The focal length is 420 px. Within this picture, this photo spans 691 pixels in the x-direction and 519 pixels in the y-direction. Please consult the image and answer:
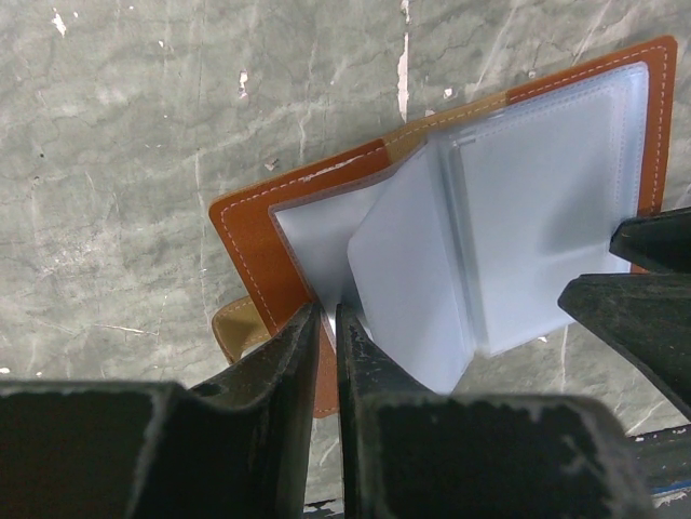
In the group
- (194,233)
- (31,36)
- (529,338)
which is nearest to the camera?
(31,36)

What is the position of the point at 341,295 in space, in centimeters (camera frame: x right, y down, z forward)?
(-0.1, 1.2, 15.0)

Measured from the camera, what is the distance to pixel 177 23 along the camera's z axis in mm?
112

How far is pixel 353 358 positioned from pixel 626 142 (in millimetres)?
124

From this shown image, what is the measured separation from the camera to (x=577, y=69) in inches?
5.39

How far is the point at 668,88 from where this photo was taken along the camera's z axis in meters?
0.143

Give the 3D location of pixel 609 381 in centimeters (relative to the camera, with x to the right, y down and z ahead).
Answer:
(14.0, 6.3, 22.1)

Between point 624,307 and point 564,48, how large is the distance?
83mm

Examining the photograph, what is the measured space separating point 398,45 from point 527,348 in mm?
145

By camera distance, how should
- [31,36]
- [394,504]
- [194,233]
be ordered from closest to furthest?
1. [394,504]
2. [31,36]
3. [194,233]

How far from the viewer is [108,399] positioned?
3.2 cm

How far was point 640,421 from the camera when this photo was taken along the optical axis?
0.245 meters

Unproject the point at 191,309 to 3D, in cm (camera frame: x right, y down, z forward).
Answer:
(-5.6, 1.7, 15.4)

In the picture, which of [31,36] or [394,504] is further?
[31,36]

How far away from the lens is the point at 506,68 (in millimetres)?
134

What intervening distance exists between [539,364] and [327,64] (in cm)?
16.8

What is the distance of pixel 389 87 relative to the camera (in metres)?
0.130

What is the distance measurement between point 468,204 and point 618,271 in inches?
2.98

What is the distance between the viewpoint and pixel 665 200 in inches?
6.72

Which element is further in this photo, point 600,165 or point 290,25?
point 600,165

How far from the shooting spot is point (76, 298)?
0.473 ft

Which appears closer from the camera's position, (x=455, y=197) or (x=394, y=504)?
(x=394, y=504)

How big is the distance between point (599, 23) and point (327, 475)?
0.725 feet
